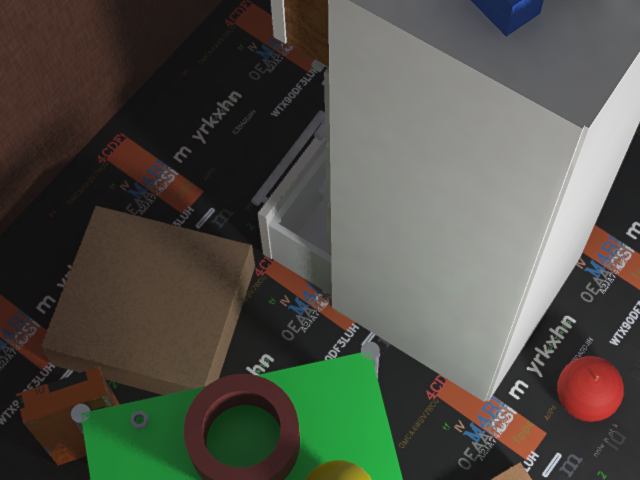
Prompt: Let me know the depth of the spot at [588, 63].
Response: Roughly 0.94 m.

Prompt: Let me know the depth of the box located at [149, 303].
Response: Roughly 1.51 m.

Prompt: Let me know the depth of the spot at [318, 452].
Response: Roughly 1.27 m.

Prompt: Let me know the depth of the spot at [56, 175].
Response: Roughly 1.66 m.

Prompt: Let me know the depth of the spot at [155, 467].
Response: Roughly 1.26 m.

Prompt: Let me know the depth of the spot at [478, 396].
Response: Roughly 1.53 m.

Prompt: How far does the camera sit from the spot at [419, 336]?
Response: Its depth is about 1.48 m.

